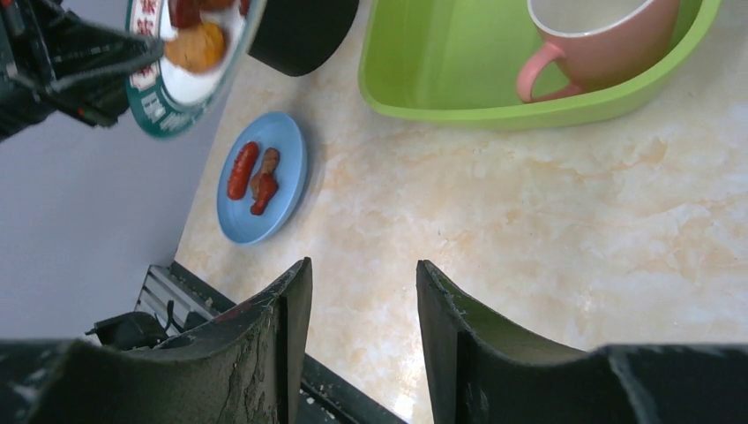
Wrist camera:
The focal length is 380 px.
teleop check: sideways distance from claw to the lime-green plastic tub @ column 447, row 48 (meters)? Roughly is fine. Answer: Right 0.09 meters.
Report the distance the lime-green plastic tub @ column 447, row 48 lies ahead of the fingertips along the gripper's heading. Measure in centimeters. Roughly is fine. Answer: Approx. 33 centimeters.
